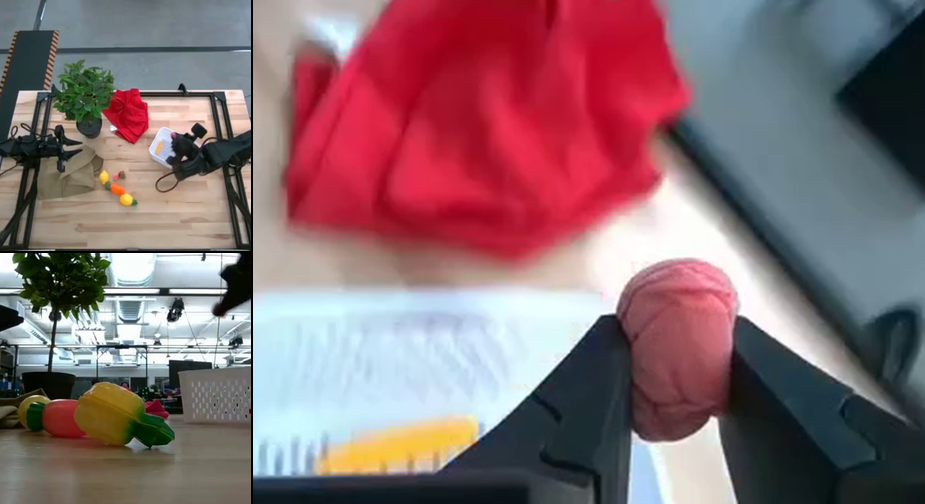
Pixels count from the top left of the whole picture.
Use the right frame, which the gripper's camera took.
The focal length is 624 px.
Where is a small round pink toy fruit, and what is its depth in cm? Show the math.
Position in the image: (677, 350)
Edge pixels: (670, 260), (697, 431)
Size in the image = √((697 − 670)² + (431 − 260)²) = 173 px
Physical size ≈ 2.8 cm
Depth = focal length × physical size ÷ size in the image = 624 × 2.8 ÷ 173 = 10.1 cm
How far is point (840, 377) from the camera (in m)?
0.430
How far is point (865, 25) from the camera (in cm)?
261.3
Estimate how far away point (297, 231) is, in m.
0.298
